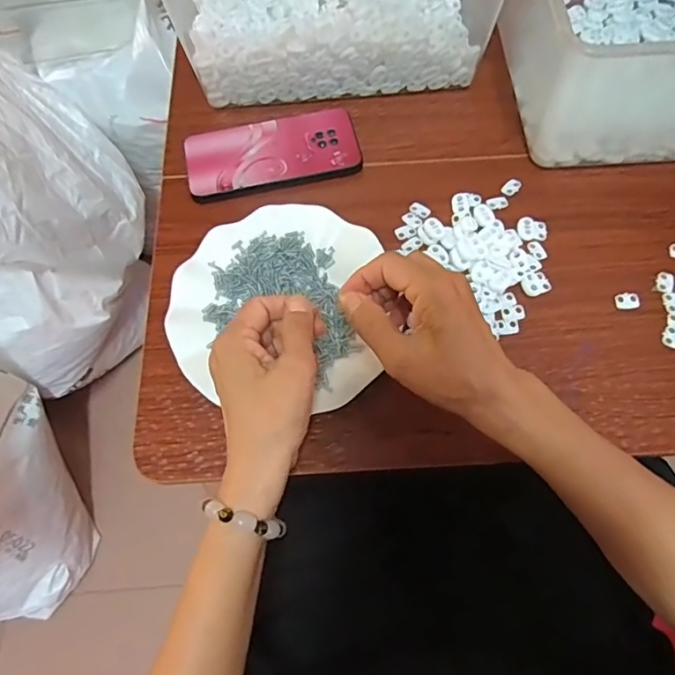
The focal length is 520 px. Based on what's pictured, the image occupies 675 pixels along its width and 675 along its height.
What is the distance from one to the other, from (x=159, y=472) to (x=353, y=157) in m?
0.324

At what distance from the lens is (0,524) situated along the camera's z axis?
2.259 ft

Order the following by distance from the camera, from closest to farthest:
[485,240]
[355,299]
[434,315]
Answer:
[434,315], [355,299], [485,240]

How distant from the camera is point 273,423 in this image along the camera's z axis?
0.296 m

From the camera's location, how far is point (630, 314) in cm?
42.5

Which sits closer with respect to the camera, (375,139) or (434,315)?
(434,315)

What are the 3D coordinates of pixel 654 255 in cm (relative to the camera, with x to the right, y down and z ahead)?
(27.4, -7.1, 44.6)

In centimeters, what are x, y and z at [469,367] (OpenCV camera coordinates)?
(7.7, 1.8, 30.0)

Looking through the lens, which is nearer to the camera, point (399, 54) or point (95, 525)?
point (399, 54)

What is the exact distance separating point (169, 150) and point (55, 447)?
519 millimetres

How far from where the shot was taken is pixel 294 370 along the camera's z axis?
1.022 feet

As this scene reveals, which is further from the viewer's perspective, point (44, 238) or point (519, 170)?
point (44, 238)

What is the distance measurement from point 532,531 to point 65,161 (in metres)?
0.705

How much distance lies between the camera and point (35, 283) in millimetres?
690

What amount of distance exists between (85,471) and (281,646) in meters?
0.588

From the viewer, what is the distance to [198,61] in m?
0.485

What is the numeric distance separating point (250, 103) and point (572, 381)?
40.6cm

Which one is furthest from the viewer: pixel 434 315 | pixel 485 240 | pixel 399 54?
pixel 399 54

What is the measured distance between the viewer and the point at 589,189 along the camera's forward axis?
0.476 m

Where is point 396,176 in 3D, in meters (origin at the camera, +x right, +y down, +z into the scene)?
(0.056, -0.151, 0.485)

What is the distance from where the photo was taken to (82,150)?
710mm

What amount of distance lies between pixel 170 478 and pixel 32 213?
0.428 meters

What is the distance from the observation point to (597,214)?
18.29 inches
